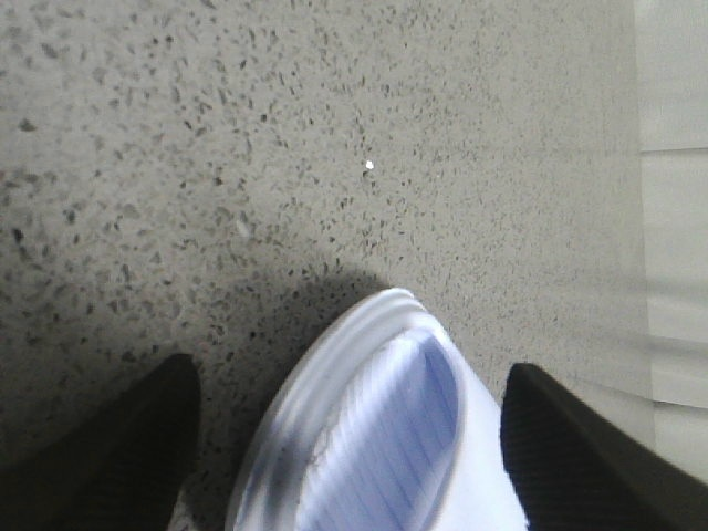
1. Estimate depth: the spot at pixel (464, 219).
About 23.5cm.
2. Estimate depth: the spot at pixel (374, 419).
About 15.4cm.
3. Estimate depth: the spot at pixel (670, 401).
About 71.5cm.
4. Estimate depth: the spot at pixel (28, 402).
About 10.0cm.
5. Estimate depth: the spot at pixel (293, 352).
About 15.6cm.
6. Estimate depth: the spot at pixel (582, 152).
About 36.4cm.
